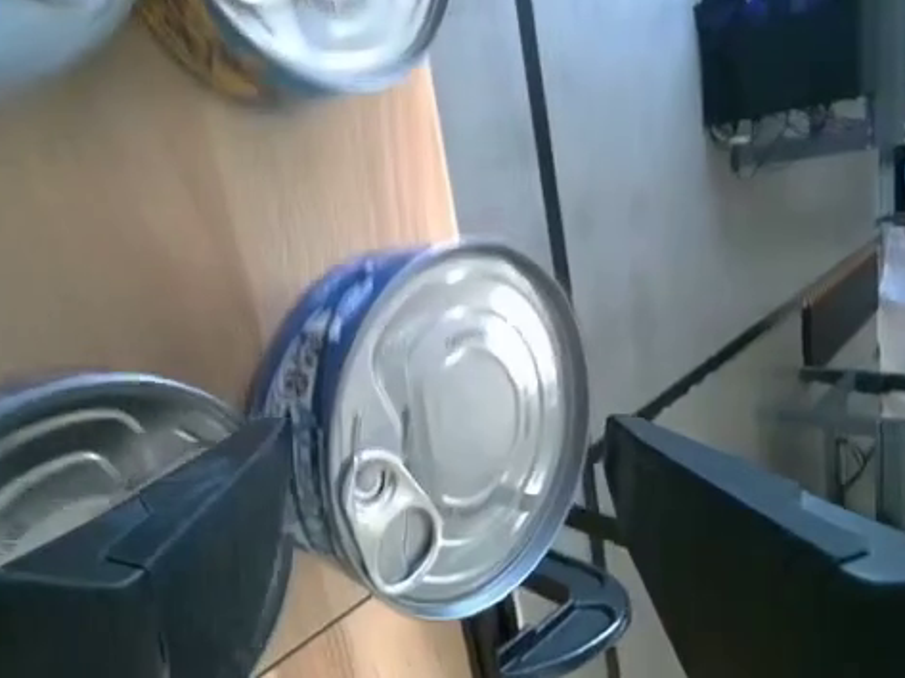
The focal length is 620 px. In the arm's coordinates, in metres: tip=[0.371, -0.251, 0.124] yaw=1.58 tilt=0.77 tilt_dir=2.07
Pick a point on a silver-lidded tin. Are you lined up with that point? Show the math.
Silver-lidded tin: pixel (425, 378)
Spot straight below the gripper: (364, 421)
Gap right in the image ≈ 0.016 m
Gap up in the image ≈ 0.009 m
Image right, in the arm's axes = (cos(yaw), sin(yaw)) = (cos(1.58), sin(1.58)) = (-0.009, 1.000)
Image up, in the arm's axes = (-sin(yaw), cos(yaw)) = (-1.000, -0.009)
Move = gap right · image right + gap up · image up = 0.016 · (-0.009, 1.000) + 0.009 · (-1.000, -0.009) = (-0.009, 0.016) m
New position = tip + move = (0.371, -0.251) + (-0.009, 0.016) = (0.362, -0.235) m
Distance to move = √((-0.009)² + 0.016²) = 0.018 m
Lined up (within 0.02 m)? 0.018 < 0.02, so yes
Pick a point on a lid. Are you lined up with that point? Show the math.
Lid: pixel (46, 451)
Spot straight below the gripper: (364, 421)
Gap right in the image ≈ -0.048 m
Gap up in the image ≈ -0.009 m
Image right, in the arm's axes = (cos(yaw), sin(yaw)) = (cos(1.58), sin(1.58)) = (-0.009, 1.000)
Image up, in the arm's axes = (-sin(yaw), cos(yaw)) = (-1.000, -0.009)
Move = gap right · image right + gap up · image up = -0.048 · (-0.009, 1.000) + (-0.009) · (-1.000, -0.009) = (0.009, -0.048) m
New position = tip + move = (0.371, -0.251) + (0.009, -0.048) = (0.380, -0.299) m
Distance to move = √(0.009² + (-0.048)²) = 0.049 m
Lined up (within 0.02 m)? 0.049 ≥ 0.02, so no
